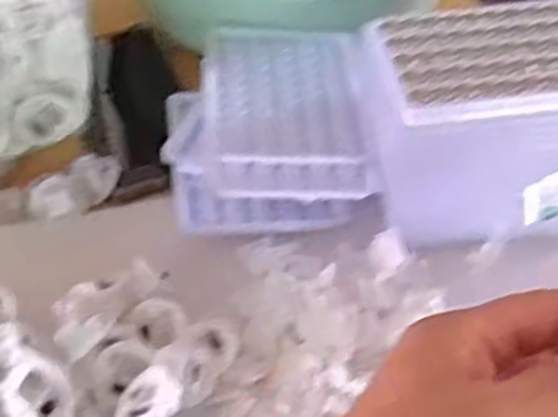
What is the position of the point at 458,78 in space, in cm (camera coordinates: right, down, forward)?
(9.0, -6.5, 42.2)

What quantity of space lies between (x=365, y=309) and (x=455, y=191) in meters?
0.083

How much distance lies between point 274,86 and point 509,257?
17.3 cm

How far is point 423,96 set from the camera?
0.412m

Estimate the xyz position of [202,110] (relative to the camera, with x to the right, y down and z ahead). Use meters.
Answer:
(-0.045, -0.056, 0.485)

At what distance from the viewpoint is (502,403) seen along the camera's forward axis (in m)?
0.229

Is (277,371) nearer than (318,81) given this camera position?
Yes

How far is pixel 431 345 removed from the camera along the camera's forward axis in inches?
9.58

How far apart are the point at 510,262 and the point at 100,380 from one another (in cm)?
22.8

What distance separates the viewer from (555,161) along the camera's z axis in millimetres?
433

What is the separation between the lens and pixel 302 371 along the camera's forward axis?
1.277ft

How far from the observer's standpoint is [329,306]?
1.380 feet

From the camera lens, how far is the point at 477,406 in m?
0.229

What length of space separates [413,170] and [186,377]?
0.170 meters

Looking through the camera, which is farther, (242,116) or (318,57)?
(318,57)

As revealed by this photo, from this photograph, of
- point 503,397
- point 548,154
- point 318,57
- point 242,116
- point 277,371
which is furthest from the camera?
point 318,57

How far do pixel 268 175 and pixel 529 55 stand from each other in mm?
150

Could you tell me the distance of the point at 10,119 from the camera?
1.481ft

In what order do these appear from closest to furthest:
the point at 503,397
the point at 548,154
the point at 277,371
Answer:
the point at 503,397 < the point at 277,371 < the point at 548,154

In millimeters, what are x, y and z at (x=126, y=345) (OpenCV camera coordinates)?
(-73, 66, 394)

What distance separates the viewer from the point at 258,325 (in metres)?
0.422

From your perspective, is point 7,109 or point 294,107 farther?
point 294,107

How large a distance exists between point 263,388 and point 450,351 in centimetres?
15.8
